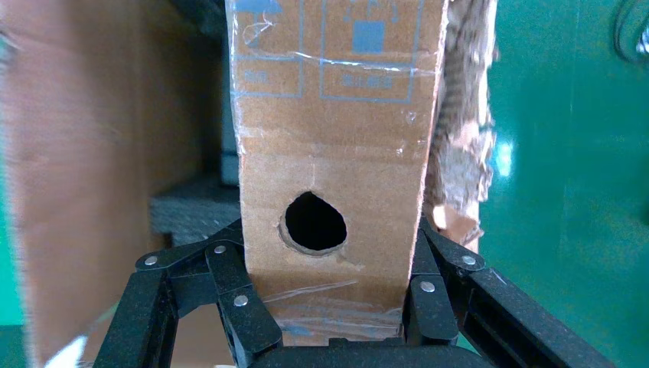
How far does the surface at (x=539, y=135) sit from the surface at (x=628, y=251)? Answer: It comes to 0.206 m.
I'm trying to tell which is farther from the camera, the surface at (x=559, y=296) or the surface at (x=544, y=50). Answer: It's the surface at (x=559, y=296).
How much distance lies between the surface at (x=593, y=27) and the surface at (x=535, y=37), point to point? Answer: approx 0.064 m
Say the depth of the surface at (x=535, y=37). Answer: It's about 0.364 m away.
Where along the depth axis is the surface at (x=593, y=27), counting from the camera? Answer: Its depth is about 0.363 m.
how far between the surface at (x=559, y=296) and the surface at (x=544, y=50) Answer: That's roughly 0.315 m.
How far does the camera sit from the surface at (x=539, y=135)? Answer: Roughly 0.390 m.
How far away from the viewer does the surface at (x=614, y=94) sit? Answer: Roughly 0.381 m.
